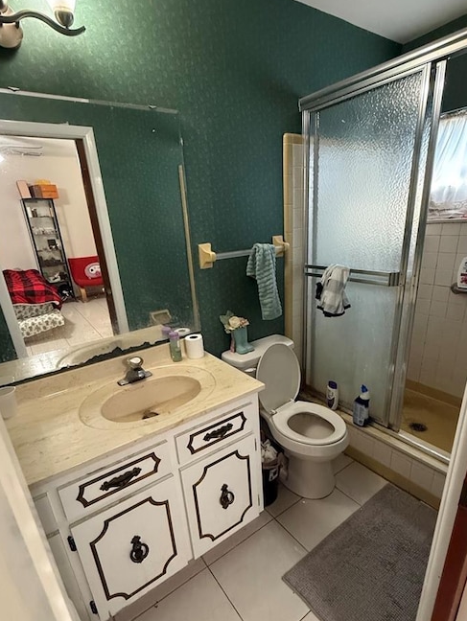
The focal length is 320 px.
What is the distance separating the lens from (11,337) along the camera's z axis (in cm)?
117

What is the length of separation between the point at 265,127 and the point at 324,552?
2.03 metres

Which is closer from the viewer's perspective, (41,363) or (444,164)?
(41,363)

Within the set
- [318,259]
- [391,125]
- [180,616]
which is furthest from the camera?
[318,259]

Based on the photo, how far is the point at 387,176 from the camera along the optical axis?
1.65 metres

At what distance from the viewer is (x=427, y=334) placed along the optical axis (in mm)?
2315

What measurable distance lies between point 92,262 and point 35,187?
0.99 feet

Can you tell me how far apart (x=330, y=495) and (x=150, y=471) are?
3.65 ft

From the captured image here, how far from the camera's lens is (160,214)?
146 cm

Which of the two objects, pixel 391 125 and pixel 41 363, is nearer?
pixel 41 363

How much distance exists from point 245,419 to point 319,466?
25.5 inches

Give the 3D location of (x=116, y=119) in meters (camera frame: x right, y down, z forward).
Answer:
(-0.44, -0.72, 1.32)

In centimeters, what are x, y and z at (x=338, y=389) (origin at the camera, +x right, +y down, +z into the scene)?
(67, 52, 203)

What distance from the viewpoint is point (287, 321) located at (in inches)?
79.0

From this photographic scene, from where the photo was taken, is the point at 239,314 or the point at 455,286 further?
the point at 455,286

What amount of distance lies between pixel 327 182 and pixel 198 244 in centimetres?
87

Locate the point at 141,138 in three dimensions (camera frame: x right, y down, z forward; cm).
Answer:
(-37, -68, 138)

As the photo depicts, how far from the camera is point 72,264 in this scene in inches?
50.2

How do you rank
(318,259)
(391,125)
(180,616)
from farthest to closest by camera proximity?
(318,259) → (391,125) → (180,616)

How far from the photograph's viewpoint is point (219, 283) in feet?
5.52

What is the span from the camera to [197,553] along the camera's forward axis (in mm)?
1187

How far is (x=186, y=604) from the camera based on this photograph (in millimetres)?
1180

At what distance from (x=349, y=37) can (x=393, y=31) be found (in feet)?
0.92
